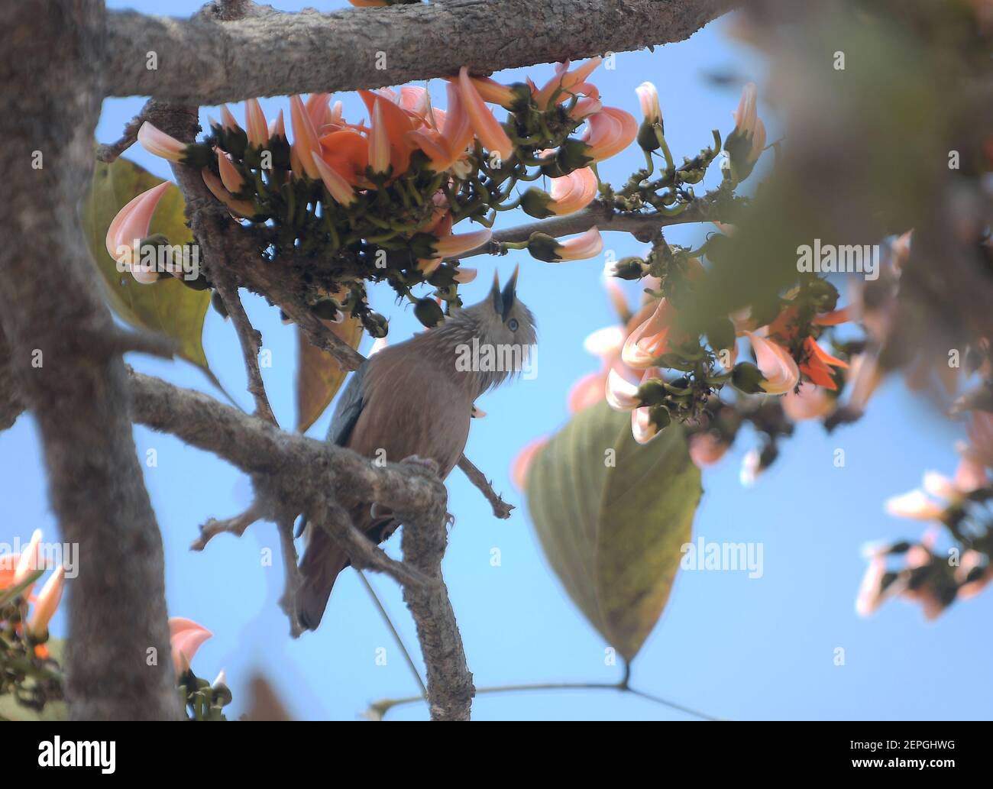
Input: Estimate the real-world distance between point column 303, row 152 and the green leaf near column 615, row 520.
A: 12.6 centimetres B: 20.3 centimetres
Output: B
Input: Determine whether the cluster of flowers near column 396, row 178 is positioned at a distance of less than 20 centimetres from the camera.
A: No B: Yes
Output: A
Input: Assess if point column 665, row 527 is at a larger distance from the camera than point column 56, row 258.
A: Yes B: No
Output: A
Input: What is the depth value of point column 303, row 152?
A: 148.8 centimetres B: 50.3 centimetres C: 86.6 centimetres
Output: B
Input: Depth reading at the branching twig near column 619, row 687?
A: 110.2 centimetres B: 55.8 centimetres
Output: B
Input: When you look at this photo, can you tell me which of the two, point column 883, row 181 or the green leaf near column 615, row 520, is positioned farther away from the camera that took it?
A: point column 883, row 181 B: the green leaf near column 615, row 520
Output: B
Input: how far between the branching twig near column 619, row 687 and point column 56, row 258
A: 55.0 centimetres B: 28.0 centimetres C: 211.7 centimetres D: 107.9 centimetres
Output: B
